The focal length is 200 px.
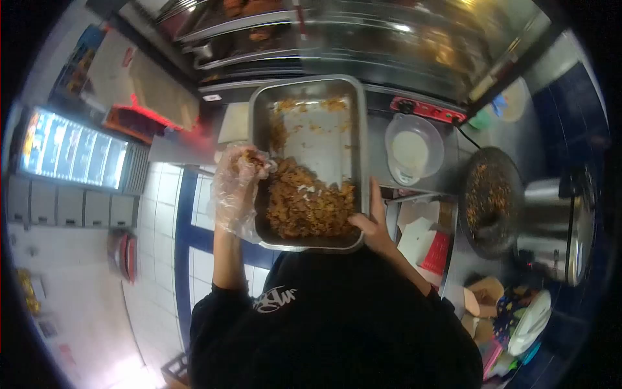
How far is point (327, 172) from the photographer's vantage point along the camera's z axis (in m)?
0.385

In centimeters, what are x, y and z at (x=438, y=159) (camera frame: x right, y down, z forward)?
(34.5, -9.4, 46.2)

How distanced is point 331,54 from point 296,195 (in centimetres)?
35.7

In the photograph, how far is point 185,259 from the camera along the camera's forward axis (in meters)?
1.475

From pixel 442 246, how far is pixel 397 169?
1.696 feet

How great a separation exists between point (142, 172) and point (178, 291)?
48.64 inches

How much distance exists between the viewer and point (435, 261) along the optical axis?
2.397 feet

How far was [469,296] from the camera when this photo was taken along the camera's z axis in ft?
1.371

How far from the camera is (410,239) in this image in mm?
874

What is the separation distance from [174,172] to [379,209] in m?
1.820

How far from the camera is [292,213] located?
38.6 centimetres

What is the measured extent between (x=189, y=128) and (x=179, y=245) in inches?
57.20

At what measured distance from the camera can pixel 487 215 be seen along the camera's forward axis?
17.29 inches

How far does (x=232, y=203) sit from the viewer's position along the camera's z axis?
25.6 cm

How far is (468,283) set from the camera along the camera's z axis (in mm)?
456

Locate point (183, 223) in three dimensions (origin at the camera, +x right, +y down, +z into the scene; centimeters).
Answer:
(-112.9, 26.6, 147.8)

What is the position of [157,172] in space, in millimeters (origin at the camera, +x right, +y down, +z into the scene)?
(-1486, -203, 1487)

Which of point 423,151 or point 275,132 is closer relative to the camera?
point 275,132

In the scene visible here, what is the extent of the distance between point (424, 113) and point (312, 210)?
0.431 metres
